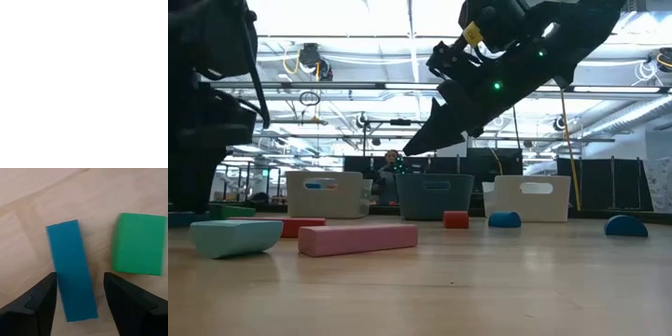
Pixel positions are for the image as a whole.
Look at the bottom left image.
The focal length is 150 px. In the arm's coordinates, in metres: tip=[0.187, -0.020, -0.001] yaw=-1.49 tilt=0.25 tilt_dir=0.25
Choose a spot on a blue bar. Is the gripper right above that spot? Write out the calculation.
Blue bar: at (71, 268)
Going straight down, the gripper lands at: (79, 279)
Offset right in the picture ≈ -0.005 m
Offset up in the picture ≈ 0.008 m
Picture right, in the arm's axes = (cos(yaw), sin(yaw)) = (cos(-1.49), sin(-1.49)) = (0.081, -0.997)
Picture up, in the arm's axes = (-sin(yaw), cos(yaw)) = (0.997, 0.081)
Move = offset right × picture right + offset up × picture up = -0.005 × (0.081, -0.997) + 0.008 × (0.997, 0.081) = (0.008, 0.006) m
Goal = tip + move = (0.187, -0.020) + (0.008, 0.006) = (0.195, -0.014) m
Length of the move = √(0.008² + 0.006²) = 0.010 m
Lined up (within 0.02 m)? 0.010 < 0.02, so yes
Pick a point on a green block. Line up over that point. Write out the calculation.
Green block: at (138, 243)
Going straight down, the gripper lands at: (79, 279)
Offset right in the picture ≈ 0.038 m
Offset up in the picture ≈ 0.026 m
Picture right, in the arm's axes = (cos(yaw), sin(yaw)) = (cos(-1.49), sin(-1.49)) = (0.081, -0.997)
Picture up, in the arm's axes = (-sin(yaw), cos(yaw)) = (0.997, 0.081)
Move = offset right × picture right + offset up × picture up = 0.038 × (0.081, -0.997) + 0.026 × (0.997, 0.081) = (0.029, -0.036) m
Goal = tip + move = (0.187, -0.020) + (0.029, -0.036) = (0.216, -0.056) m
Length of the move = √(0.029² + (-0.036)²) = 0.046 m
Lined up before the move (within 0.02 m)? 0.046 ≥ 0.02, so no
